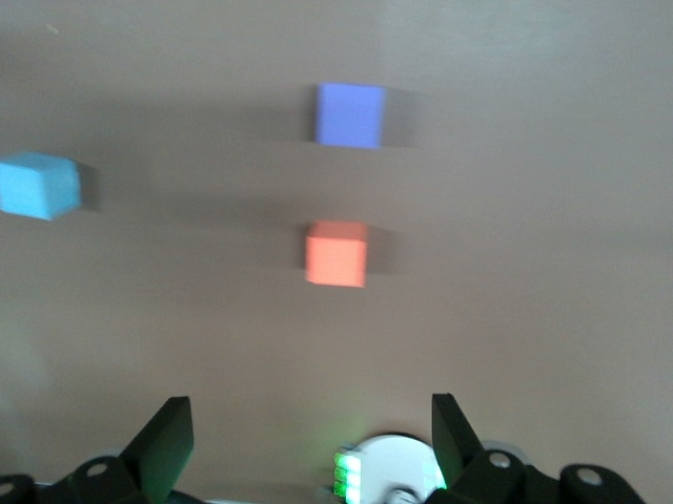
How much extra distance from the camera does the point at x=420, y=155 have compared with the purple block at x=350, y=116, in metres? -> I'd say 0.066 m.
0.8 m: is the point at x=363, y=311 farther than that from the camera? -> no
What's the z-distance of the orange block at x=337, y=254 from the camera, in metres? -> 0.475 m.
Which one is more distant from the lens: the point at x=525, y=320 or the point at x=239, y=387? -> That would be the point at x=239, y=387.
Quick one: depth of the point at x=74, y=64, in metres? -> Its depth is about 0.466 m.
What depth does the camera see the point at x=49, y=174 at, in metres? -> Maybe 0.479 m.
